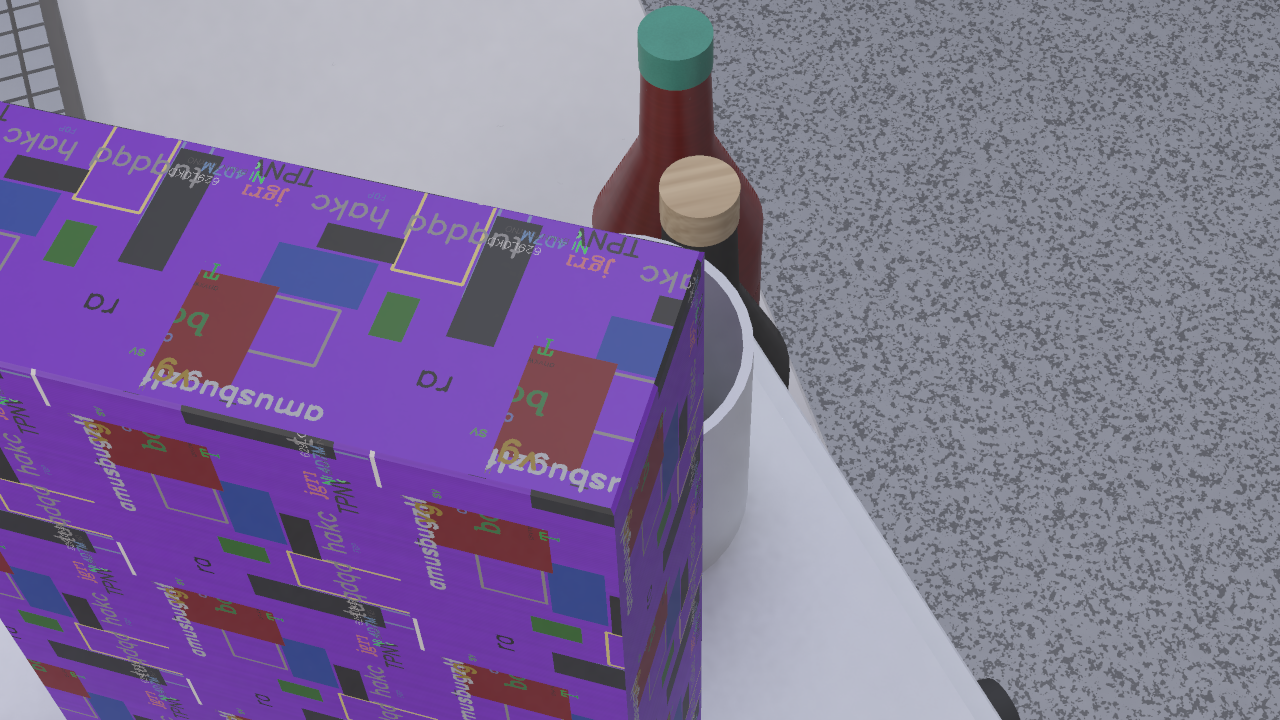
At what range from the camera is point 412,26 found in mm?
1166

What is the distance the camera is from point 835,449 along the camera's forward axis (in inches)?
70.03

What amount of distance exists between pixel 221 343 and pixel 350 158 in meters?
0.773

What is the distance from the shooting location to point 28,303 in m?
0.353

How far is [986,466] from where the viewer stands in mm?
1764

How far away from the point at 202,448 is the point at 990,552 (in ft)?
4.688

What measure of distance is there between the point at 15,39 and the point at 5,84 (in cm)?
4.0

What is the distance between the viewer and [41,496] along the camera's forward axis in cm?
38.8

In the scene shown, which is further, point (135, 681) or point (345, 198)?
point (135, 681)

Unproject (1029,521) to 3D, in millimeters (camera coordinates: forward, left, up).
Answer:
(1729, -357, -148)

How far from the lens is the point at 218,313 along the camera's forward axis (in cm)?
35.1

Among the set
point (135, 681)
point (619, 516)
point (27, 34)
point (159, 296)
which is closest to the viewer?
point (619, 516)

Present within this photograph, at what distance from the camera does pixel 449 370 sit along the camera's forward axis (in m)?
0.342

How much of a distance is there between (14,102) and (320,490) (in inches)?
33.24

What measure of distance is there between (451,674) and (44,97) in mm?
810

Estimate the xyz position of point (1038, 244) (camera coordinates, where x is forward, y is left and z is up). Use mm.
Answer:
(1913, -404, 117)

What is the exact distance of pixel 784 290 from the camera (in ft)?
6.191

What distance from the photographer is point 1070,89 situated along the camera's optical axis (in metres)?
2.032

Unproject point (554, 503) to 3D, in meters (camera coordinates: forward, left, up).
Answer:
(0.327, 0.015, -0.025)

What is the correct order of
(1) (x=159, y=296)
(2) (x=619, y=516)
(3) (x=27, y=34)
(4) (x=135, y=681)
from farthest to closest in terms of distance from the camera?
(3) (x=27, y=34), (4) (x=135, y=681), (1) (x=159, y=296), (2) (x=619, y=516)

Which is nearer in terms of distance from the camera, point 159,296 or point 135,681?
point 159,296

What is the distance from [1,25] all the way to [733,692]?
2.605 ft
